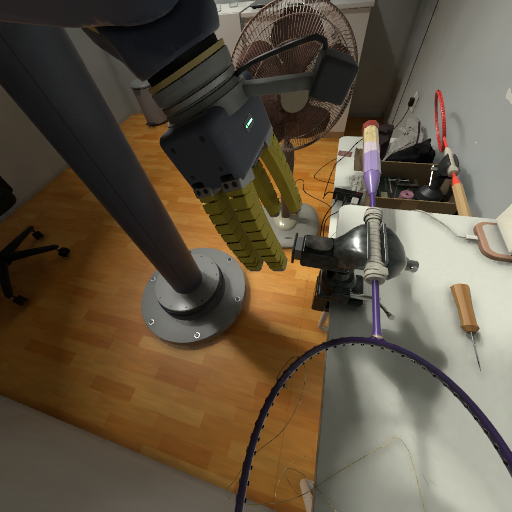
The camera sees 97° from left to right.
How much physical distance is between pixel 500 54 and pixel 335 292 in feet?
3.17

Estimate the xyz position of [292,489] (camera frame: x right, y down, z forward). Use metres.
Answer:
(0.120, 0.766, 0.741)

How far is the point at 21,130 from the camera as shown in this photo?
175.1cm

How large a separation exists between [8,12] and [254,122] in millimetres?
140

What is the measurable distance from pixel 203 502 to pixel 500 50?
1568mm

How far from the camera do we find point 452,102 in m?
0.91

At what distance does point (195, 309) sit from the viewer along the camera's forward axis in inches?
39.79

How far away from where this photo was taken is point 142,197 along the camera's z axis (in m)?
0.64

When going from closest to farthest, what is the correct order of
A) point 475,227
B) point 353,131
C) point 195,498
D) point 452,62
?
point 475,227, point 195,498, point 452,62, point 353,131

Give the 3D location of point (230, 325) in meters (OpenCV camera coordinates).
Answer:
(-0.122, 0.332, 1.078)

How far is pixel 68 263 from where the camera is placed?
141.2 centimetres

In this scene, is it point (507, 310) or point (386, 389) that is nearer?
point (386, 389)

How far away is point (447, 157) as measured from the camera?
2.296 feet

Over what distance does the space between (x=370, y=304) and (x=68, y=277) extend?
1.63m

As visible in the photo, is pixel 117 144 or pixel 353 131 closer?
pixel 117 144

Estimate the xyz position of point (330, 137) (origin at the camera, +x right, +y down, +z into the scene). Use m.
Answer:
(0.648, -1.030, 1.962)

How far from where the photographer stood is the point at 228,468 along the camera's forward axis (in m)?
0.79

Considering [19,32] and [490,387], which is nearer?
[490,387]

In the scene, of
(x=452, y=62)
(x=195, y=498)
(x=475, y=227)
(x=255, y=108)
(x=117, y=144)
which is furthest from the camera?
(x=452, y=62)

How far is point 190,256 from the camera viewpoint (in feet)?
3.11

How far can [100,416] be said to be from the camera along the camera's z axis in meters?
0.91

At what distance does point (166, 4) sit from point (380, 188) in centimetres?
90.6

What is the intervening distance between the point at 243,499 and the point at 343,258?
24.5cm
